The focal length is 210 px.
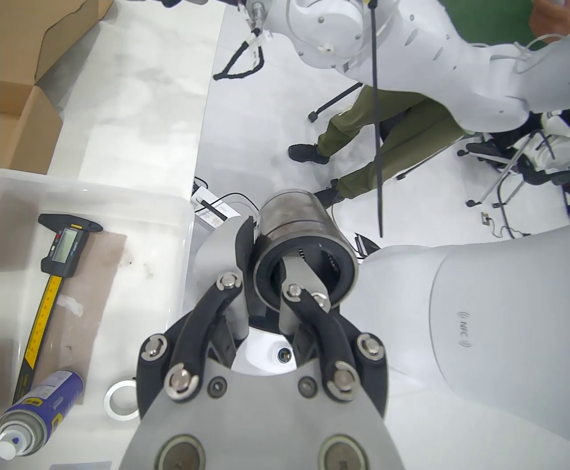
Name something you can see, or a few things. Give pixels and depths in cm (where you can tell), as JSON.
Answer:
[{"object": "clear bin", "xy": [133, 199]}, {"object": "metal cylinder sleeve", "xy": [303, 249]}, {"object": "spray can", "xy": [36, 415]}, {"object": "digital caliper", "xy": [58, 253], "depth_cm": 23.9}, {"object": "metal ring", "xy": [121, 398]}]

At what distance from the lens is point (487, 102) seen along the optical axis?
282 millimetres

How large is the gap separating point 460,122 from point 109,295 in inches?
24.24

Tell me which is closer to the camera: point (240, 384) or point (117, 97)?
point (240, 384)

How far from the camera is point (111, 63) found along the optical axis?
12.22 inches

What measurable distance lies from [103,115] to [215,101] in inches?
41.01

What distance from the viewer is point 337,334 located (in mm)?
75

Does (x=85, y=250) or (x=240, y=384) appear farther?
(x=85, y=250)

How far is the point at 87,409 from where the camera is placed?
0.236m

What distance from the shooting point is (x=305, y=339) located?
8.4 cm

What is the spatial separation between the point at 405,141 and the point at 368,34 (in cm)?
73.8

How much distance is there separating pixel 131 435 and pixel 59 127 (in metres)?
0.419

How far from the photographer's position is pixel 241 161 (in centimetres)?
116.3

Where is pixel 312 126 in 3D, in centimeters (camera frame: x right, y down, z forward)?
(28.0, -72.7, 137.6)

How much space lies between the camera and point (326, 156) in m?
1.269

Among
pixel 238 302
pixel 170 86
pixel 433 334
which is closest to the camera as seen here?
pixel 238 302

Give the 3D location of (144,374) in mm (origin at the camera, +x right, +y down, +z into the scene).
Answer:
(-40, 44, 66)

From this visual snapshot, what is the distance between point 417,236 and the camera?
60.33 inches
